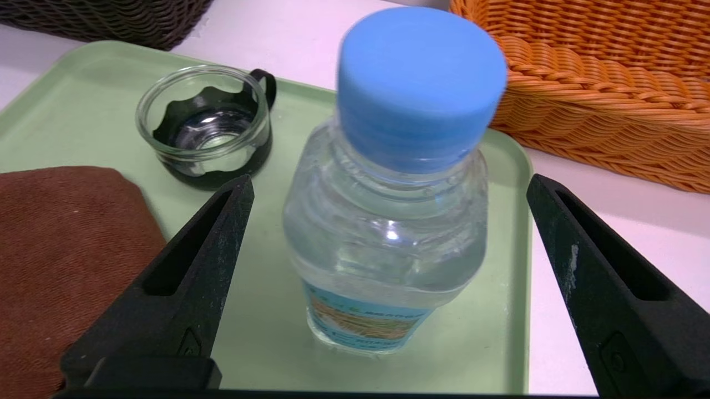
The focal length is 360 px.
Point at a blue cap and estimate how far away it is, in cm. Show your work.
Position in the image: (419, 83)
Endpoints: (339, 56), (490, 121)
Span in the image = sqrt((490 - 339)^2 + (121 - 56)^2) = 164 px
Physical span: about 3.0 cm
Distance from the camera = focal length * physical span / span in the image = 360 * 3.0 / 164 = 6.6 cm
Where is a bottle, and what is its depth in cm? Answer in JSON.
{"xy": [388, 221], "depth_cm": 8.8}
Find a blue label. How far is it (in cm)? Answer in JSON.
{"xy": [360, 318], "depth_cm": 12.5}
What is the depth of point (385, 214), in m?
0.09
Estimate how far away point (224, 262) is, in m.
0.10
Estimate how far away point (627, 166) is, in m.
0.27
